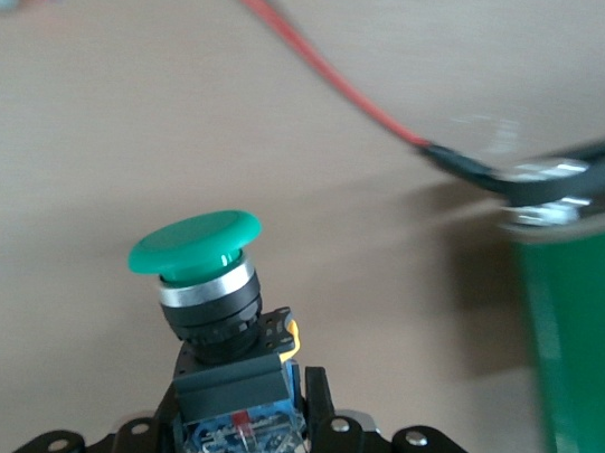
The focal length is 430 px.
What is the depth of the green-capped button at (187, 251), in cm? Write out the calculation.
True span ≈ 3.7 cm
Opposite edges: (130, 268), (258, 232)
Span in pixels = √((258 − 130)² + (268 − 232)²) = 133 px
Distance from the camera = focal length × true span ÷ span in pixels = 430 × 3.7 ÷ 133 = 12.0 cm
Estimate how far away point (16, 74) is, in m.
0.207
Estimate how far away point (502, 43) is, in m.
0.210
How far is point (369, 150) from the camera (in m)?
0.220
